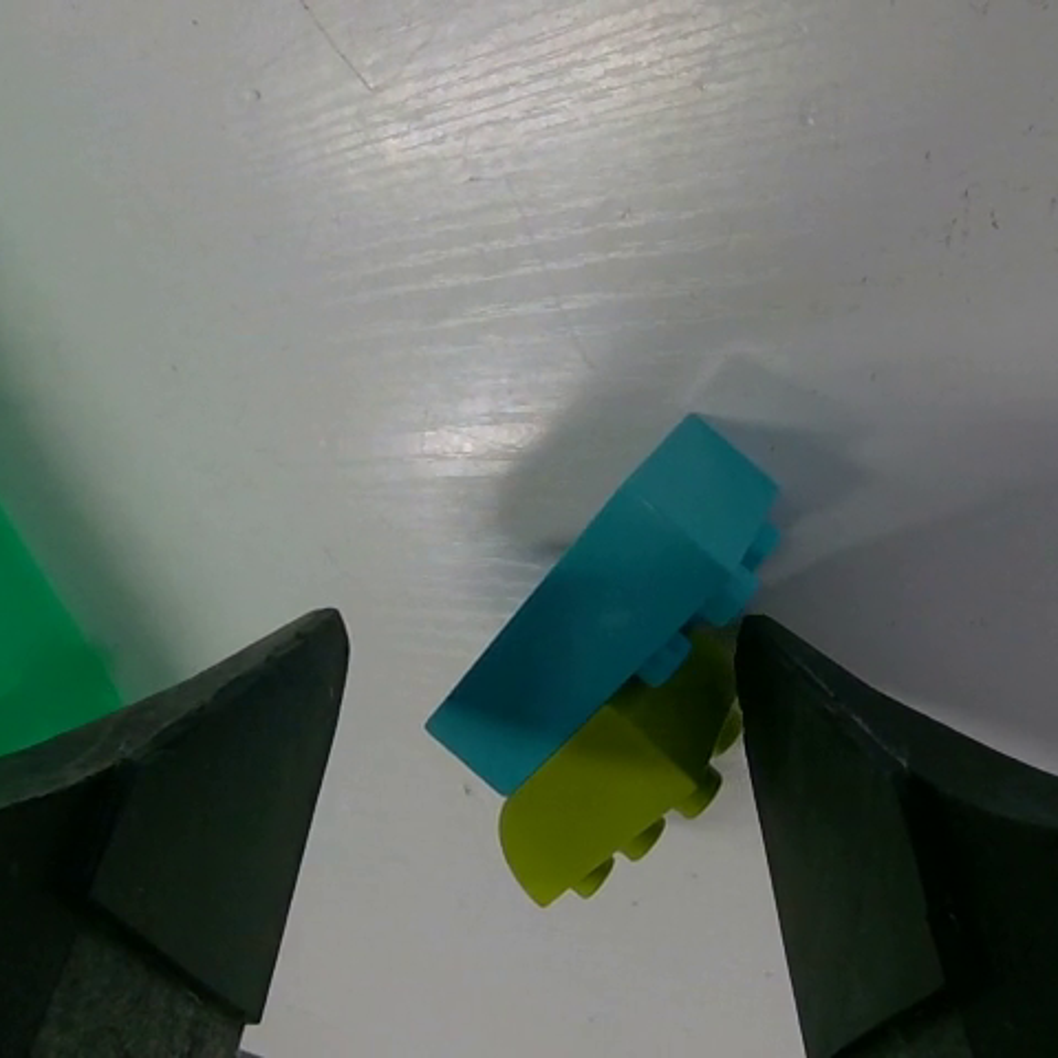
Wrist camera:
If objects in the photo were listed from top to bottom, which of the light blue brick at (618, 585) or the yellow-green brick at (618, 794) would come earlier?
The light blue brick.
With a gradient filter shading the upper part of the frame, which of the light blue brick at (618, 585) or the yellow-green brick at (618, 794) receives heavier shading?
The light blue brick.
